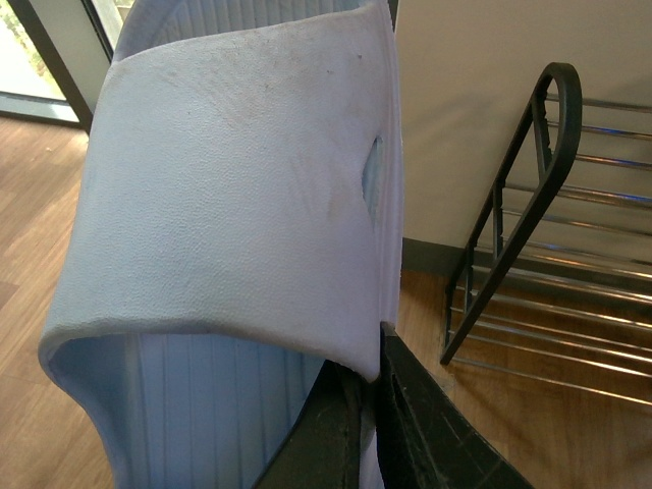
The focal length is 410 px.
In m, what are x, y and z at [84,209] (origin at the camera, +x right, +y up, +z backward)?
(-0.049, 0.008, -0.082)

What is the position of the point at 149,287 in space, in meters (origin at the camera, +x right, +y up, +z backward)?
(-0.029, -0.006, -0.066)

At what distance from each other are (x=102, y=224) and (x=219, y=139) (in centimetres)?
2.7

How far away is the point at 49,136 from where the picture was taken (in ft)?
4.24

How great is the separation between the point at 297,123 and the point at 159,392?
8.9 centimetres

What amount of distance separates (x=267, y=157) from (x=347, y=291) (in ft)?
0.10

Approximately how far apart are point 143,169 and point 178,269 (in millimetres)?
24

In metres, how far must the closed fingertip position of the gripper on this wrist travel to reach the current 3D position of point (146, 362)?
0.07

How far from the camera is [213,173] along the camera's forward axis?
0.07m

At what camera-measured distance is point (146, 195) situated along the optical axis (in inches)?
2.90

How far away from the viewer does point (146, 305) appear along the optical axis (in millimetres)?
65

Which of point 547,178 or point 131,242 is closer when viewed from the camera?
point 131,242

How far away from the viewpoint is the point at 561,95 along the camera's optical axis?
37.8 cm

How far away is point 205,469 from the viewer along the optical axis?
0.388 feet

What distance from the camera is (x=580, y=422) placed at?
68.7 cm

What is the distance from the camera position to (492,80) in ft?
1.60

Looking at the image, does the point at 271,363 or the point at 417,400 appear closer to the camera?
the point at 417,400

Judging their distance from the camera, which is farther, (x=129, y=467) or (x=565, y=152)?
(x=565, y=152)

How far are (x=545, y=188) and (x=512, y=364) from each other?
0.48 metres

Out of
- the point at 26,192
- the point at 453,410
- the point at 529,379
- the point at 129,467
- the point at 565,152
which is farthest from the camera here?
the point at 26,192

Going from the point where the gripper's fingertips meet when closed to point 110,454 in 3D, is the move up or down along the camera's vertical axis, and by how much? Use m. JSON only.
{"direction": "down", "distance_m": 0.036}

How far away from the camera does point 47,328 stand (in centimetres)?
7.5

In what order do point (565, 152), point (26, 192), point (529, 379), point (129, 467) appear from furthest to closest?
point (26, 192) → point (529, 379) → point (565, 152) → point (129, 467)

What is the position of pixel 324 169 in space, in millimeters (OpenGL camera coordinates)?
(0, 16, -81)

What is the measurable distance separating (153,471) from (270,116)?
104 mm

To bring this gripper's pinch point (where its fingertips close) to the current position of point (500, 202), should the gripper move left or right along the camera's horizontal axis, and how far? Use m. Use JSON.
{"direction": "right", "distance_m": 0.240}

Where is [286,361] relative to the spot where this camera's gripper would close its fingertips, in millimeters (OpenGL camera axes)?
(-21, -13, -23)
